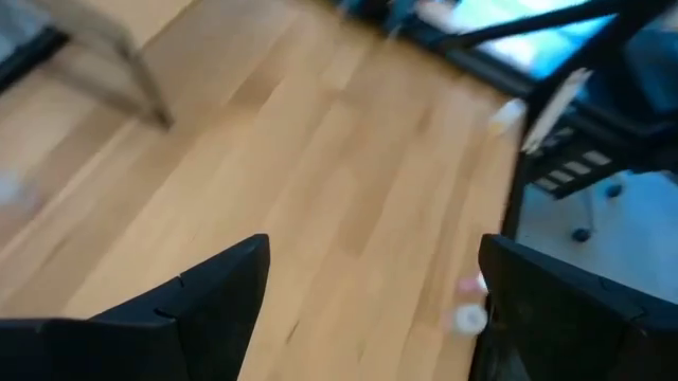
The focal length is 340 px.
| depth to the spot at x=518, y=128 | 65.0 cm |
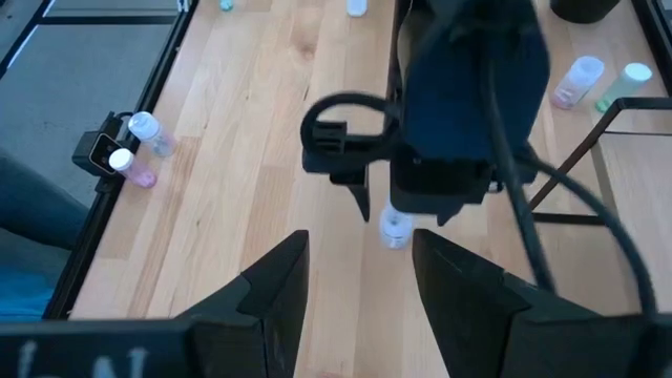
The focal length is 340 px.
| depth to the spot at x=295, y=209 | 42.0 cm |
